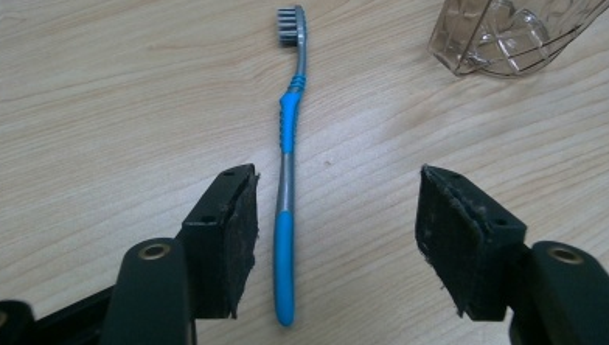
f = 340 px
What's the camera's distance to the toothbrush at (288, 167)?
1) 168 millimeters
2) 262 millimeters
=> 1)
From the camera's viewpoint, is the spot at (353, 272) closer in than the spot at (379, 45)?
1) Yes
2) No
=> 1)
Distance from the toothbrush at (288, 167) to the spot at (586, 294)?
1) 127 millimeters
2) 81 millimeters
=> 1)
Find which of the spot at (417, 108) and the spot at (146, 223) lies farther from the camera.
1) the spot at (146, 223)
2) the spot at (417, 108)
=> 2)
